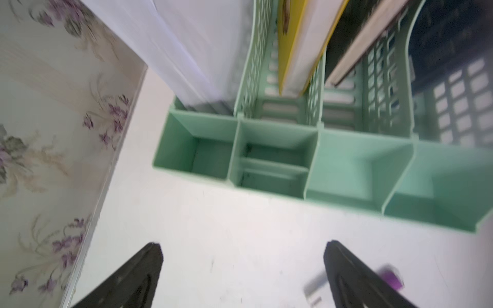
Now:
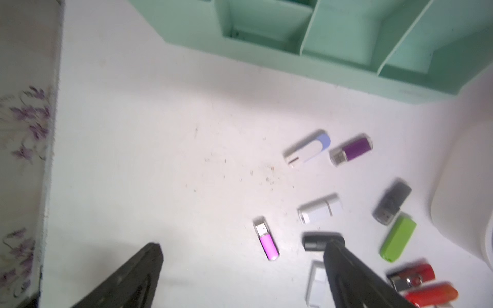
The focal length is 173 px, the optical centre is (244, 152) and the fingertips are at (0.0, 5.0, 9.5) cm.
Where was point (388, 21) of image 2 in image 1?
[378, 163]
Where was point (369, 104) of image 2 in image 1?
[385, 231]
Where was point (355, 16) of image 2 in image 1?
[347, 159]
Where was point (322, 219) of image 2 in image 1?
out of view
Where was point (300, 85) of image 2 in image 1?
[309, 213]
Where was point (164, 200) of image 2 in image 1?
out of view
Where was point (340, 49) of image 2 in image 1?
[341, 186]
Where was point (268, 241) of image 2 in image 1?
out of view
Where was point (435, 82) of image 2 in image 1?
[446, 216]
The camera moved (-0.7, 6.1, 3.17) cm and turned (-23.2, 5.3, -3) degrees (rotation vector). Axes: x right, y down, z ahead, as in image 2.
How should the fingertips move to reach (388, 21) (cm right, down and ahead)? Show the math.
Same point in image 1: (378, 163)
Lens distortion: small, but non-square pixels can throw off triangulation
Estimated depth ~ 17.3 cm
Right of the camera ~ 14.5 cm
Down from the camera ~ -12.3 cm
From the fingertips = (right, down, depth) - fingertips = (14.5, -12.3, 17.3) - (0.0, 5.0, 9.5) = (14.5, -17.3, 7.8) cm
If I closed now, would that point be between the fingertips? no
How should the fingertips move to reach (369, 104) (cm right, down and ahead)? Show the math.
Same point in image 1: (385, 231)
Lens distortion: small, but non-square pixels can throw off triangulation
Estimated depth ~ 21.4 cm
Right of the camera ~ 15.5 cm
Down from the camera ~ -5.5 cm
From the fingertips = (right, down, depth) - fingertips = (15.5, -5.5, 21.4) - (0.0, 5.0, 9.5) = (15.5, -10.5, 11.9) cm
If I closed now, would that point be between the fingertips? no
